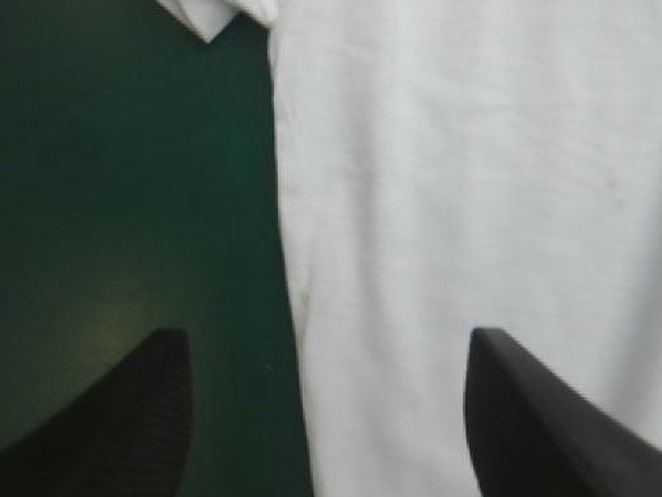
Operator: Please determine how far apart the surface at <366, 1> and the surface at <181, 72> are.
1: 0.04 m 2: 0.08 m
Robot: 2
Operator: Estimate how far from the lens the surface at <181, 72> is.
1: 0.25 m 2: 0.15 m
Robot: 1
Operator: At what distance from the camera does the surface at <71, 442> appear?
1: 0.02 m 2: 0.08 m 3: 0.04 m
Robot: 2
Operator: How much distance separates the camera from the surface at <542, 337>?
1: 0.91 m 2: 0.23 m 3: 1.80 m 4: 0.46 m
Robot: 2
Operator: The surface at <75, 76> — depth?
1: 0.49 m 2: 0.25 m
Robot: 2
